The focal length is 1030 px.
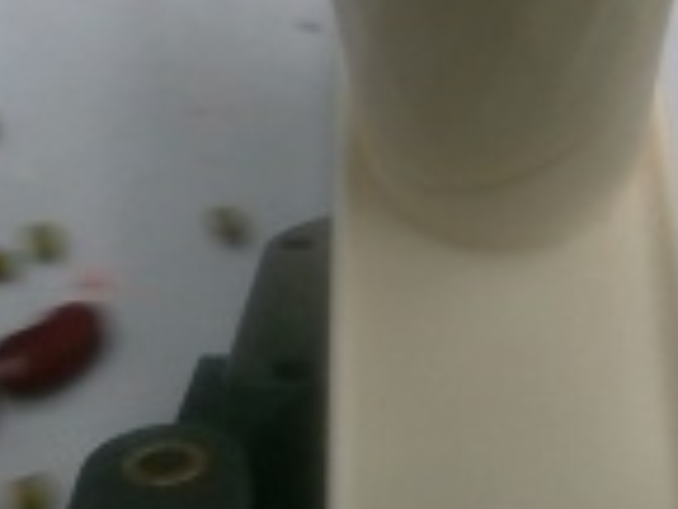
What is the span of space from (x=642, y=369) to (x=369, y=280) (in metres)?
0.023

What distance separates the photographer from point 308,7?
17.5cm

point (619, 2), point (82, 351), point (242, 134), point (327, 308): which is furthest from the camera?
point (242, 134)

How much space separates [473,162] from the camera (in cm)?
8.3

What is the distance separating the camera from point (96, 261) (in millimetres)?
136

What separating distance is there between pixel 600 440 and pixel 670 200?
0.083 ft

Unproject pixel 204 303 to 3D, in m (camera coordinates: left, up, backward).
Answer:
(0.018, -0.007, -0.138)

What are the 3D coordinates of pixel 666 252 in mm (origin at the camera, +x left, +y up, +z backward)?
(-28, 0, -86)

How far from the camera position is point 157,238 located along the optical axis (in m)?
0.141

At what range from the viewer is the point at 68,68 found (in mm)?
149

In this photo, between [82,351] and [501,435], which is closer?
[501,435]

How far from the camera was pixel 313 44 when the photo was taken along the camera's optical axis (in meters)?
0.170

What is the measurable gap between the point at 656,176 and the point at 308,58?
0.088 meters

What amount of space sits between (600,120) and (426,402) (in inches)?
1.03

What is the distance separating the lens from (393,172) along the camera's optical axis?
0.088 meters

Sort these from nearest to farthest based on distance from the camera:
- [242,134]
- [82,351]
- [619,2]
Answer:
[619,2] → [82,351] → [242,134]

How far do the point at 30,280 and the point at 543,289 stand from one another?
0.072m

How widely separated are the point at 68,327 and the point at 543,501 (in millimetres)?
72

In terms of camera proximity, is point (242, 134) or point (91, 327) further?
point (242, 134)

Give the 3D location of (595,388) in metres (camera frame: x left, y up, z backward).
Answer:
(-0.020, -0.010, -0.078)

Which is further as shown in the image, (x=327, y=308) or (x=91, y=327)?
(x=91, y=327)

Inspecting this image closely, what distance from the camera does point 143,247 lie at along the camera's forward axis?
139 millimetres

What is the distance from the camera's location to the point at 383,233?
89mm
